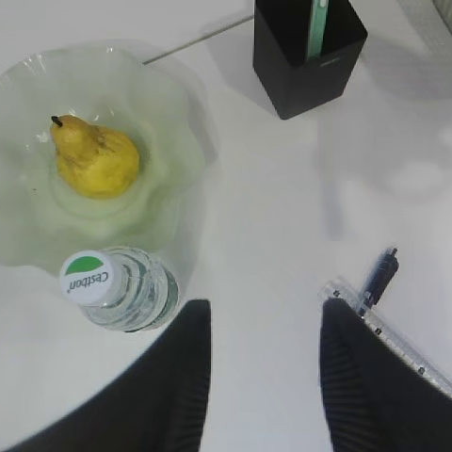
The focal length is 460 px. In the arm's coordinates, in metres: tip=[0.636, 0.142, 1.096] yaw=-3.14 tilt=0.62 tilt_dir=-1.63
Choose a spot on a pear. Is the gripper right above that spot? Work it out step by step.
Pear: pixel (97, 155)
Going straight down, the gripper lands at: (247, 331)
Error right in the picture ≈ -0.131 m
Error up in the picture ≈ 0.145 m
Picture right, in the arm's axes = (cos(yaw), sin(yaw)) = (cos(-3.14), sin(-3.14)) = (-1.000, -0.002)
Picture up, in the arm's axes = (-sin(yaw), cos(yaw)) = (0.002, -1.000)
Move = error right × picture right + error up × picture up = -0.131 × (-1.000, -0.002) + 0.145 × (0.002, -1.000) = (0.131, -0.145) m
Goal = tip + move = (0.636, 0.142) + (0.131, -0.145) = (0.767, -0.003) m
Length of the move = √(0.131² + (-0.145)²) = 0.195 m
Lined up (within 0.02 m)? 0.195 ≥ 0.02, so no
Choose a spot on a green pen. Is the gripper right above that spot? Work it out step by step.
Green pen: pixel (314, 32)
Going straight down, the gripper lands at: (247, 331)
Error right in the picture ≈ 0.057 m
Error up in the picture ≈ 0.270 m
Picture right, in the arm's axes = (cos(yaw), sin(yaw)) = (cos(-3.14), sin(-3.14)) = (-1.000, -0.002)
Picture up, in the arm's axes = (-sin(yaw), cos(yaw)) = (0.002, -1.000)
Move = error right × picture right + error up × picture up = 0.057 × (-1.000, -0.002) + 0.270 × (0.002, -1.000) = (-0.056, -0.270) m
Goal = tip + move = (0.636, 0.142) + (-0.056, -0.270) = (0.580, -0.128) m
Length of the move = √((-0.056)² + (-0.270)²) = 0.276 m
Lined up (within 0.02 m)? 0.276 ≥ 0.02, so no
